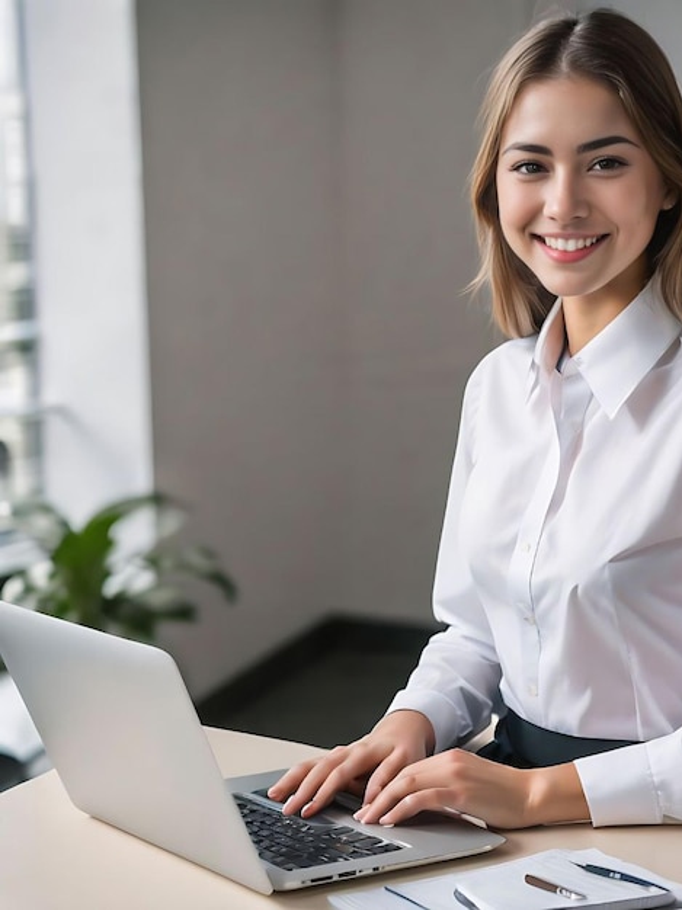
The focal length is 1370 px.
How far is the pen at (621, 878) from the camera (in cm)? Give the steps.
Edge pixels: (575, 865), (666, 887)
Physical span across the view ≈ 7.3 cm
Span in the image = √((666 - 575)² + (887 - 865)²) = 94 px
Distance from the camera = focal length × physical span / span in the image = 1370 × 7.3 / 94 = 106.4 cm
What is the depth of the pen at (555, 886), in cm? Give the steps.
Edge pixels: (524, 877), (585, 899)
Physical span across the view ≈ 4.9 cm
Span in the image = √((585 - 524)² + (899 - 877)²) = 65 px
Distance from the camera = focal length × physical span / span in the image = 1370 × 4.9 / 65 = 103.3 cm
